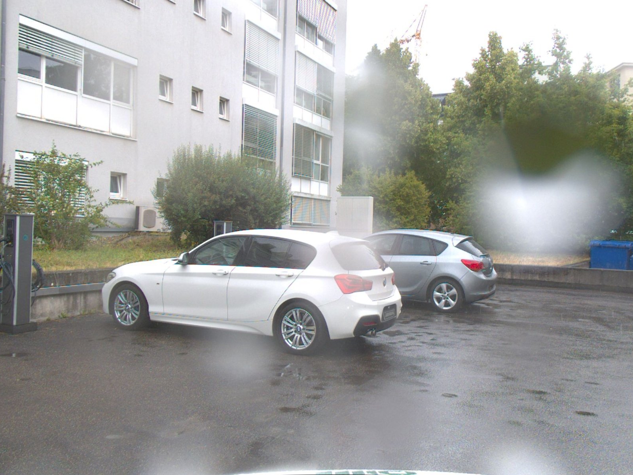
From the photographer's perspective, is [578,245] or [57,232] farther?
[578,245]

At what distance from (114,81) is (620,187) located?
18.7 m

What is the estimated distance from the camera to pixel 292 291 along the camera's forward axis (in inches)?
304

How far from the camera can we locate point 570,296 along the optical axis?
15239 millimetres

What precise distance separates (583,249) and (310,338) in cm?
1908

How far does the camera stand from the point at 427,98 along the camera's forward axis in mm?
42310

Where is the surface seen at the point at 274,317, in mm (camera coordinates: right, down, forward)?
(-509, 934, 7858)

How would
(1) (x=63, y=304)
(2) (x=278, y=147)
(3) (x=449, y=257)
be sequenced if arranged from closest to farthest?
(1) (x=63, y=304), (3) (x=449, y=257), (2) (x=278, y=147)

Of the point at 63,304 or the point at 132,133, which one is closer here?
the point at 63,304

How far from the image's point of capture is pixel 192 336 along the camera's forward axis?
853 cm

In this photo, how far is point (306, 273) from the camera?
7.72 m

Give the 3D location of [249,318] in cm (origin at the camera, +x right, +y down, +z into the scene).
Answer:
(-83, 96, 802)

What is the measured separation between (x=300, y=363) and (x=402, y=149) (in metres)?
35.1

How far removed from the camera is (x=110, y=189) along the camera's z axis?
1812cm

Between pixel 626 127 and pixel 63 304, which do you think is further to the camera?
pixel 626 127

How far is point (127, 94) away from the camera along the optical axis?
63.5ft

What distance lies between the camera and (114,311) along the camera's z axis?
29.7 ft

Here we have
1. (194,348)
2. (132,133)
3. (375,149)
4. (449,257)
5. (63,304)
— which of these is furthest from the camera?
(375,149)

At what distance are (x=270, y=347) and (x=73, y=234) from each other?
8018 mm

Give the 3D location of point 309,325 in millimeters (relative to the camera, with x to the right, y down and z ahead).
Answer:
(-77, 1007, 7655)

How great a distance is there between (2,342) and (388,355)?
4662 mm

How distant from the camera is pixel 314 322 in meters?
7.85

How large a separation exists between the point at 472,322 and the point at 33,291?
22.7ft
